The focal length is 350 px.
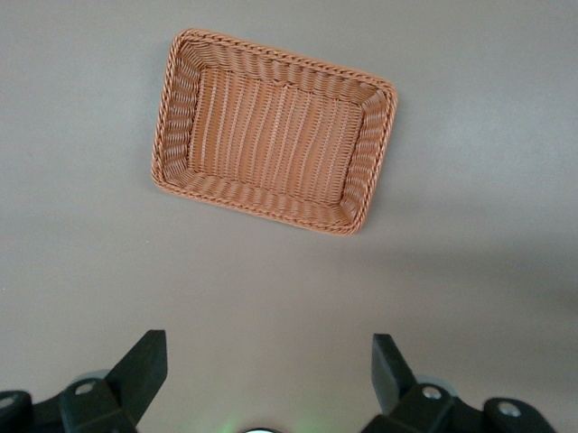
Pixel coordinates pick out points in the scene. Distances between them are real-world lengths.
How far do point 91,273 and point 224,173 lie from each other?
313 millimetres

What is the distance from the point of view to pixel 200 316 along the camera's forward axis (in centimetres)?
65.2

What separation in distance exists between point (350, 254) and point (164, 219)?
0.335m

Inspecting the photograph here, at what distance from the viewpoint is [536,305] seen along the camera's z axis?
634 mm

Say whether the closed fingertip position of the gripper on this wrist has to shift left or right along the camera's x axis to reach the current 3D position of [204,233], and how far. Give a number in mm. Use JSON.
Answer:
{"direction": "left", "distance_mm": 144}

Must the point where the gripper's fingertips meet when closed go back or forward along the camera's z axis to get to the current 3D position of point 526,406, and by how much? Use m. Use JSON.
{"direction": "back", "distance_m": 0.068}

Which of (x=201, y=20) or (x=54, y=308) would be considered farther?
(x=54, y=308)

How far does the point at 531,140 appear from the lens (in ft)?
1.895

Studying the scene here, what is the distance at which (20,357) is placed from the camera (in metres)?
0.677

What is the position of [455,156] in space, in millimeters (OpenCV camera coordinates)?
(275, -108, 586)

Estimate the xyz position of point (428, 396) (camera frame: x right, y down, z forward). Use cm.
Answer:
(4.1, 5.2, 10.3)

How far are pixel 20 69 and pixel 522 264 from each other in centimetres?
92.1

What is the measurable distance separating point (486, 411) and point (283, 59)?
1.659 feet

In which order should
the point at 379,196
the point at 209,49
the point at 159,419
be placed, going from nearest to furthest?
the point at 209,49
the point at 379,196
the point at 159,419

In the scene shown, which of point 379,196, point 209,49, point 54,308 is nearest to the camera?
point 209,49

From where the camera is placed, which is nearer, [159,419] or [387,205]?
[387,205]

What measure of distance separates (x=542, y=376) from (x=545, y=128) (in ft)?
1.517

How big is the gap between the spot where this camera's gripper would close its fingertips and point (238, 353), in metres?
0.544

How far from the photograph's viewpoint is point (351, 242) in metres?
0.619

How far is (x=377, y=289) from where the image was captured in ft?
2.083

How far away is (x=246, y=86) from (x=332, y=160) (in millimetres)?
187

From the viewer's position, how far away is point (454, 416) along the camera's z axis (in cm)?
9.8

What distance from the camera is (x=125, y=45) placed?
1.844 ft

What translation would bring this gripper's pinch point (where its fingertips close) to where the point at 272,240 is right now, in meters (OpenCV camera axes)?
(-0.024, -0.027, 0.457)

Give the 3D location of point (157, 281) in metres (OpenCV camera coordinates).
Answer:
(-0.246, 0.113, 0.641)

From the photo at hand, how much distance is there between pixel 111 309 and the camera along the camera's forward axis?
653mm

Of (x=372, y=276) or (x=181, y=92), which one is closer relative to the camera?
(x=181, y=92)
